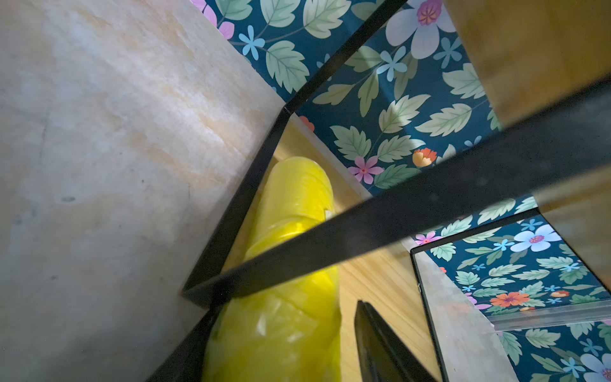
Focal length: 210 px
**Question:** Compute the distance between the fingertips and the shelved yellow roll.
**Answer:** About 3 cm.

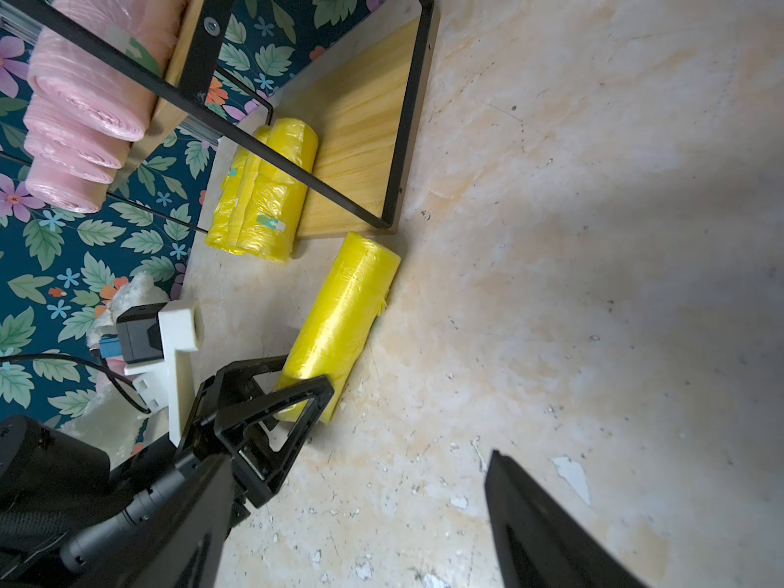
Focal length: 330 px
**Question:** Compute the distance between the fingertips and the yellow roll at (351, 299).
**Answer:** About 15 cm.

